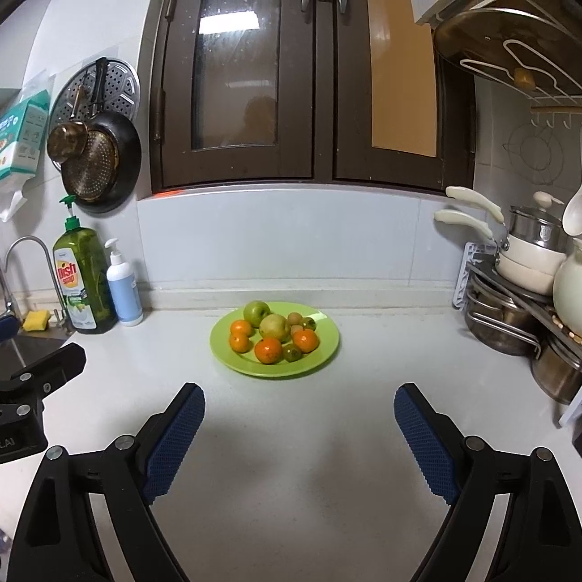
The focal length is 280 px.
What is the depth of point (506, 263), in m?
0.416
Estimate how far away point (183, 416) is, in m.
0.092
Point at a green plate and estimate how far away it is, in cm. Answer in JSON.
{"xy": [327, 353], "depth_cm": 43.0}
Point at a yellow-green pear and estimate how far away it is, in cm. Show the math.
Pixel: (274, 326)
Edges: (260, 323), (290, 330)
Span in the image = √((290 - 260)² + (330 - 323)²) = 31 px
Physical span ≈ 5.0 cm
Depth = focal length · physical span / span in the image = 280 · 5.0 / 31 = 45.2 cm
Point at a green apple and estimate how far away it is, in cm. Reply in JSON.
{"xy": [256, 312], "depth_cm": 49.5}
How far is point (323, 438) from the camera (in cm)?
30.7
